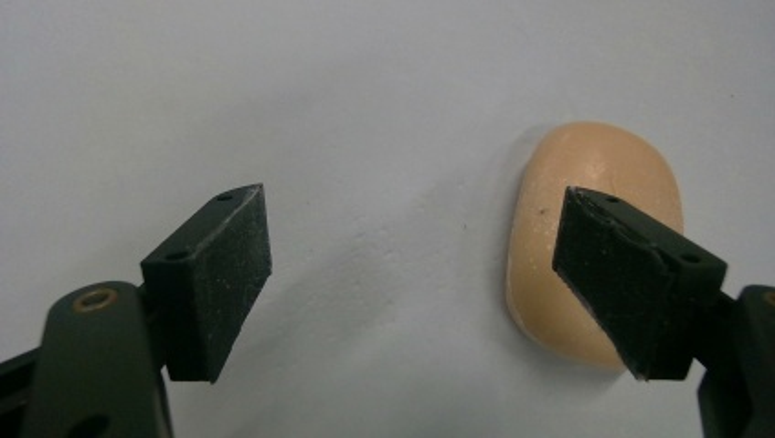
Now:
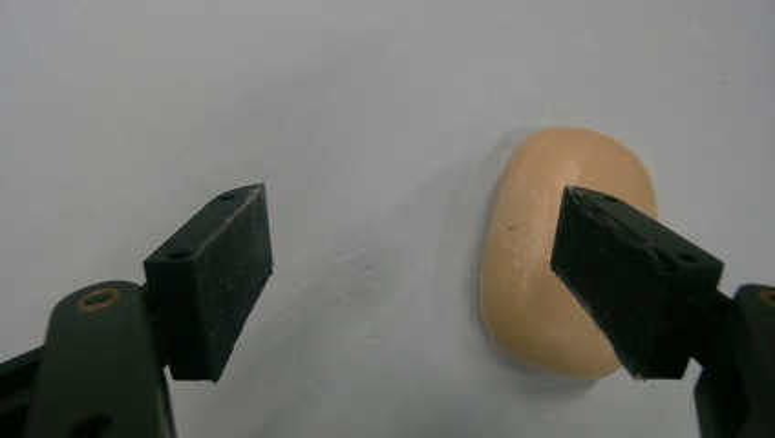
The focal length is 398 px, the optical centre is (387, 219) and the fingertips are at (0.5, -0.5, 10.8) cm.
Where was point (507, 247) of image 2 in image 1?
[537, 231]
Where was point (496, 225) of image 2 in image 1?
[524, 210]
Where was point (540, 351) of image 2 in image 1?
[571, 336]
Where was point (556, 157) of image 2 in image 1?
[583, 148]
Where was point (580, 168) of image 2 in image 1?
[605, 160]
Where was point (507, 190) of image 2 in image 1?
[535, 177]
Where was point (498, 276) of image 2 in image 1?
[528, 260]
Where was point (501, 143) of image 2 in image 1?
[524, 137]
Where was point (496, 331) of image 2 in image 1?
[525, 316]
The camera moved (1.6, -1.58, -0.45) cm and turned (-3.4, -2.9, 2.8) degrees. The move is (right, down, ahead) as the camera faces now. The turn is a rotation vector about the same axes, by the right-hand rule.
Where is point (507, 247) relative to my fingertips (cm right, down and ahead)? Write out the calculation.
Match in image 1: (537, 231)
Lens distortion: small
Without the rotation = (537, 231) rotated by (3.4, 2.9, -2.8) degrees = (560, 199)
Disparity in x = 560 - 507 = 53 px
Pixels from centre = 560 - 387 = 173 px
Depth = (focal length * move right - pixels from centre * move ahead) / disparity = (398 * 1.6 - 173 * (-0.45)) / 53 = (636.8 - (-77.85)) / 53 = 714.65 / 53 = 13.5 cm
Right of the camera = (x - centre x) * depth / focal length = (507 - 387) * 13.5 / 398 = 4.1 cm
Down from the camera = (y - centre y) * depth / focal length = (247 - 219) * 13.5 / 398 = 0.9 cm
Offset = (right, down, depth) - fingertips = (4.1, 0.9, 13.5) - (0.5, -0.5, 10.8) = (3.6, 1.4, 2.7) cm
Between the fingers? no
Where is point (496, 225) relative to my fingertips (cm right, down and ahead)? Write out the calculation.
Match in image 1: (524, 210)
Lens distortion: small
Without the rotation = (524, 210) rotated by (3.4, 2.9, -2.8) degrees = (546, 179)
Disparity in x = 546 - 496 = 50 px
Pixels from centre = 546 - 387 = 159 px
Depth = (focal length * move right - pixels from centre * move ahead) / disparity = (398 * 1.6 - 159 * (-0.45)) / 50 = (636.8 - (-71.55)) / 50 = 708.35 / 50 = 14.2 cm
Right of the camera = (x - centre x) * depth / focal length = (496 - 387) * 14.2 / 398 = 3.9 cm
Down from the camera = (y - centre y) * depth / focal length = (225 - 219) * 14.2 / 398 = 0.2 cm
Offset = (right, down, depth) - fingertips = (3.9, 0.2, 14.2) - (0.5, -0.5, 10.8) = (3.4, 0.7, 3.4) cm
Between the fingers? no
